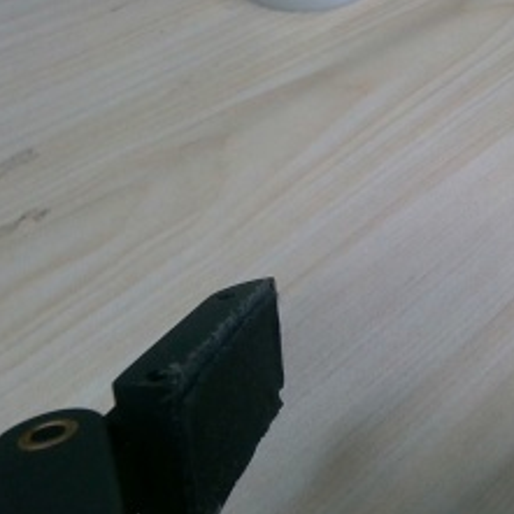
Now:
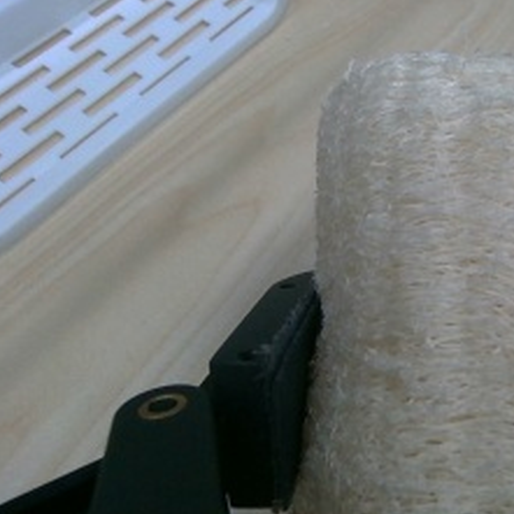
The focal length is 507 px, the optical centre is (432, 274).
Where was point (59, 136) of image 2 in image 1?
out of view
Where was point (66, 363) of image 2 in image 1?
[387, 66]
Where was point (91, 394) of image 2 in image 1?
[405, 82]
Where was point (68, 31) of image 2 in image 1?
out of view
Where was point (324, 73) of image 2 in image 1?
out of view
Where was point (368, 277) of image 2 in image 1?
out of view
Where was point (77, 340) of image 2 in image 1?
[394, 55]
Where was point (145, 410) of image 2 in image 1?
on the gripper
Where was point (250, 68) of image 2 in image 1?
out of view
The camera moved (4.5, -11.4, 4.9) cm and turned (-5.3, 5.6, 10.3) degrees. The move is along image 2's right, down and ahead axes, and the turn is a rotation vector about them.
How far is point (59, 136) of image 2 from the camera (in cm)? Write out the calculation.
In image 1: out of view, so can't triangulate
Depth: about 16.0 cm
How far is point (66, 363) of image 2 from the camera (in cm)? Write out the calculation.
In image 1: (387, 66)
Lens distortion: small
With the camera's turn undone = (387, 66) rotated by (5.3, -5.6, -10.3) degrees = (290, 22)
Disparity in y = 22 - 363 = -341 px
Pixels from centre = 22 - 274 = -252 px
Depth = (focal length * move down - pixels from centre * move ahead) / disparity = (507 * (-11.4) - (-252) * 4.9) / (-341) = (-5779.8 - (-1234.8)) / (-341) = -4545 / (-341) = 13.3 cm
